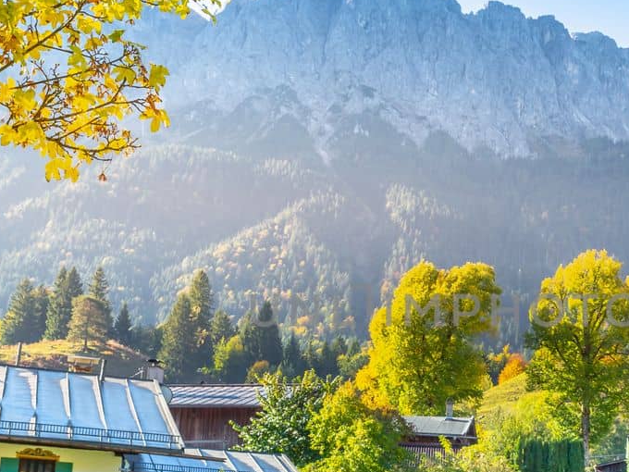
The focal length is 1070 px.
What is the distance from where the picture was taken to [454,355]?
5711 centimetres

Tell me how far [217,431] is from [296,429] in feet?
47.1

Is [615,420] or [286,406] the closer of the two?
[286,406]

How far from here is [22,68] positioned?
534cm

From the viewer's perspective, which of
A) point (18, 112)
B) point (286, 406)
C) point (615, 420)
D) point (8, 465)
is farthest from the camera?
point (615, 420)

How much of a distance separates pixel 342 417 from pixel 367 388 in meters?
23.5

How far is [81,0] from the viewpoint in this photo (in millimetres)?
5316

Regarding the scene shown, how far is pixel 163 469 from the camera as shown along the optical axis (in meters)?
26.6

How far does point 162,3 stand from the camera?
5.66 meters

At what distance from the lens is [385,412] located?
40.1 m

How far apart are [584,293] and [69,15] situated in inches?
2008

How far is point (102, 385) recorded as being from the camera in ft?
94.6

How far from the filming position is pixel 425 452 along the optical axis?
4438cm

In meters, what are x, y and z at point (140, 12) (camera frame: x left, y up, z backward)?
(0.87, 1.13, -5.72)

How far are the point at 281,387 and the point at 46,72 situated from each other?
123 ft

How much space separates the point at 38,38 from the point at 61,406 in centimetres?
2243

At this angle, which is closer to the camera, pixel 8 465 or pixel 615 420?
pixel 8 465

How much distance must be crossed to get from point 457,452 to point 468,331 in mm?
11652

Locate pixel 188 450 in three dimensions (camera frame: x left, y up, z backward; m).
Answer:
(3.67, -6.33, -32.03)

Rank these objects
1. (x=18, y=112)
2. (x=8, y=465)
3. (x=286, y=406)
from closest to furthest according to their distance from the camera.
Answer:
1. (x=18, y=112)
2. (x=8, y=465)
3. (x=286, y=406)

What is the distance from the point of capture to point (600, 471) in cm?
4618

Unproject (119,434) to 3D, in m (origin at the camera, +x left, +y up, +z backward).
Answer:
(4.51, -4.67, -25.69)
